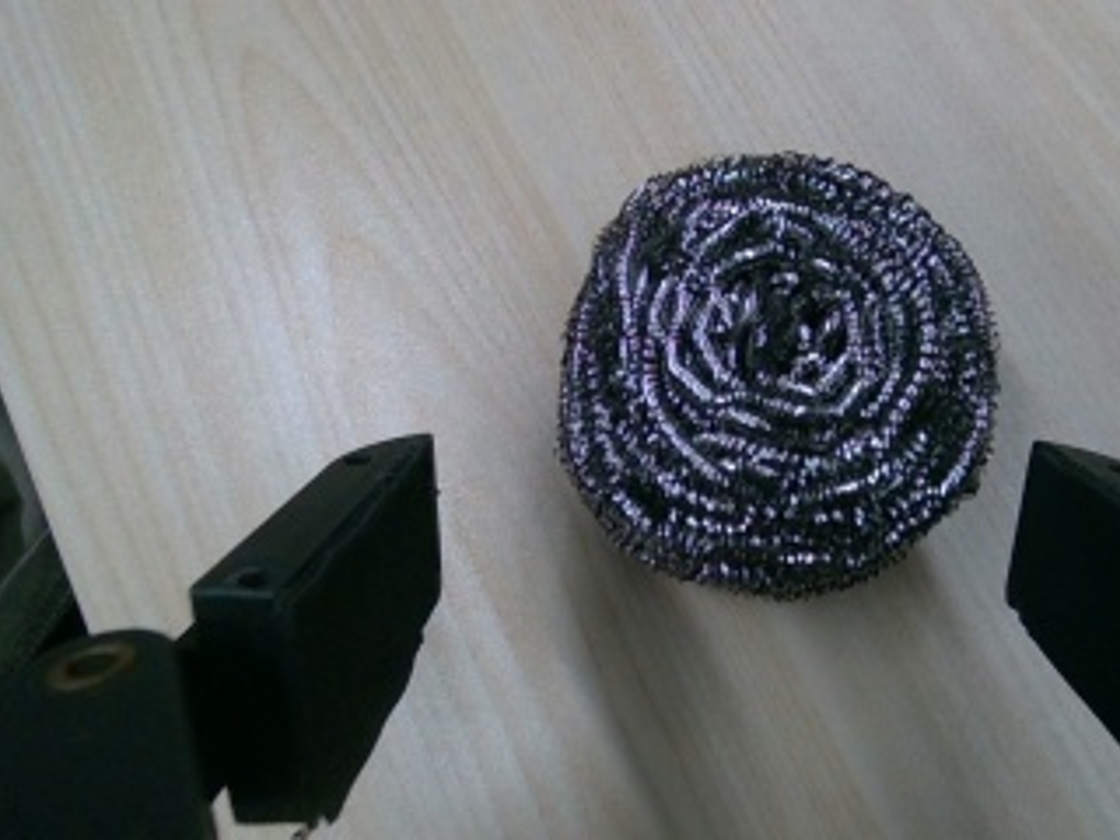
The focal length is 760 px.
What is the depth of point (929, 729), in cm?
12.2
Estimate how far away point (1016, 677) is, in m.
0.12
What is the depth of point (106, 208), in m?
0.14
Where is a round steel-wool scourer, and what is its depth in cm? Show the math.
Position in the image: (782, 372)
Endpoints: (778, 155), (778, 596)
Apparent span = 596 - 155 = 441 px
Actual span ~ 5.7 cm
Depth = focal length * actual span / apparent span = 760 * 5.7 / 441 = 9.8 cm
